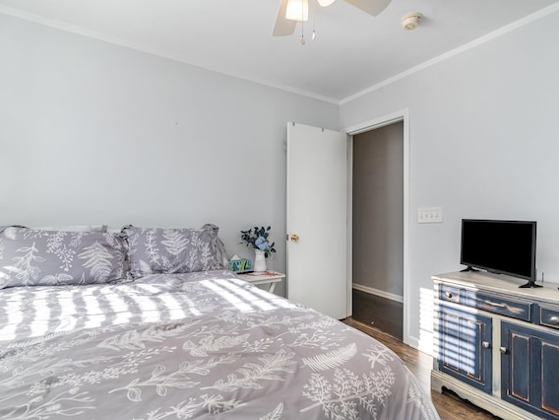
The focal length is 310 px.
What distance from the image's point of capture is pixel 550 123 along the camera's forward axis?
1994mm

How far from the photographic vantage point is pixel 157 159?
272 cm

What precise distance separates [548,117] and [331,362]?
7.26ft

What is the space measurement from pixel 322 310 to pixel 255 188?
1495 mm

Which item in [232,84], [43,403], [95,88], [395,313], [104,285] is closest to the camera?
[43,403]

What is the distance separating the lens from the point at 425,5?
2.03 meters

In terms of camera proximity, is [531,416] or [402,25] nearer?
[531,416]

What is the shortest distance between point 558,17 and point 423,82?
0.98 m

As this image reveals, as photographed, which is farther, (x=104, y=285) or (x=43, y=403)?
(x=104, y=285)

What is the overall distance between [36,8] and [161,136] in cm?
113

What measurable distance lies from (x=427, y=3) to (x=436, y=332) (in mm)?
2204

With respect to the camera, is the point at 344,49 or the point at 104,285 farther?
the point at 344,49

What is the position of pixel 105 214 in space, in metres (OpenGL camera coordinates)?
(-1.36, -0.03, -2.51)

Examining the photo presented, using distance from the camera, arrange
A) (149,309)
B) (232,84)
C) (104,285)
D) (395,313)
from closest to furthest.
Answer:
(149,309) → (104,285) → (232,84) → (395,313)

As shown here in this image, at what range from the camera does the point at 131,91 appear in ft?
8.61

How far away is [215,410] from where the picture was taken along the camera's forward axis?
71 centimetres

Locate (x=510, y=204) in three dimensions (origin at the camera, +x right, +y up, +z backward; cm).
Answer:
(166, 4, -219)

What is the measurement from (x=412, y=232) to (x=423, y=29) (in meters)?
1.67

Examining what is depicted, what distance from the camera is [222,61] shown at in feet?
9.51

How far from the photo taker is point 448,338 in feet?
6.77

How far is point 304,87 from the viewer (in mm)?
3418

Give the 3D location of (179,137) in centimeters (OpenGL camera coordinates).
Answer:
(-89, 64, -282)

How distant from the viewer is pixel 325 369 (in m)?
0.91
